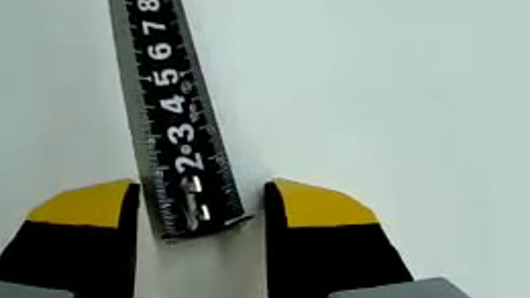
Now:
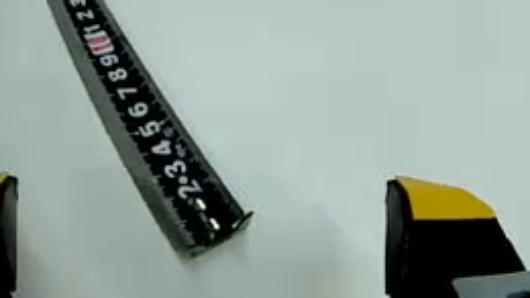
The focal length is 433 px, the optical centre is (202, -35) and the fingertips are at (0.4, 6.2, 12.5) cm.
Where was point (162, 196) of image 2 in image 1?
[154, 163]
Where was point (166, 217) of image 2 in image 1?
[152, 189]
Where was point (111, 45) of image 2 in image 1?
out of view
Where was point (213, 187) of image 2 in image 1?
[217, 168]
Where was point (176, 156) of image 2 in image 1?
[186, 118]
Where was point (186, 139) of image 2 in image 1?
[203, 101]
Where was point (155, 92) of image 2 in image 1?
[185, 36]
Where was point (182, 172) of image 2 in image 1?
[187, 140]
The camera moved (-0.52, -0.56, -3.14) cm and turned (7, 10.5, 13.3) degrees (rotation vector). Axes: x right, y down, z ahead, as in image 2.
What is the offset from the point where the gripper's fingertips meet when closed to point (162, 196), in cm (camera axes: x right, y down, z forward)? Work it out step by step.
Match in image 1: (154, 163)
Lens distortion: too large to triangulate
Depth ≈ 14.3 cm
Right of the camera ≈ -1.5 cm
Down from the camera ≈ 8.5 cm
Offset = (right, down, depth) - fingertips = (-1.5, 8.5, 14.3) - (0.4, 6.2, 12.5) = (-1.9, 2.3, 1.8) cm
Would closing now pinch that exact spot? no
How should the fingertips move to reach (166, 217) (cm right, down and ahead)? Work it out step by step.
Match in image 1: (152, 189)
Lens distortion: too large to triangulate
Depth ≈ 14.6 cm
Right of the camera ≈ -1.4 cm
Down from the camera ≈ 9.7 cm
Offset = (right, down, depth) - fingertips = (-1.4, 9.7, 14.6) - (0.4, 6.2, 12.5) = (-1.8, 3.5, 2.1) cm
Would closing now pinch that exact spot? no
